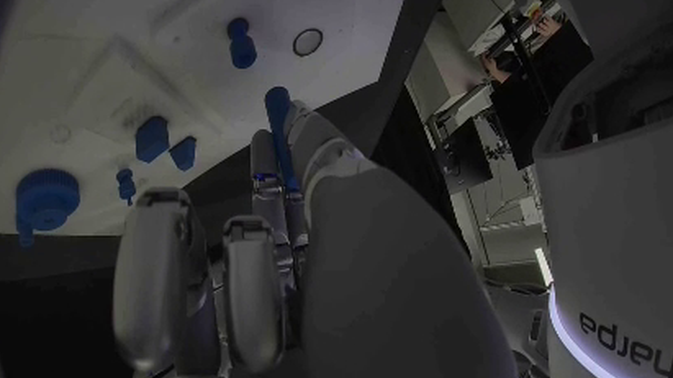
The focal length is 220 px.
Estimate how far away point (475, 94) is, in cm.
119.2
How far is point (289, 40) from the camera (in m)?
0.125
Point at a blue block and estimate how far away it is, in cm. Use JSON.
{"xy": [153, 138], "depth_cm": 11.0}
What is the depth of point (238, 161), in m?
0.247
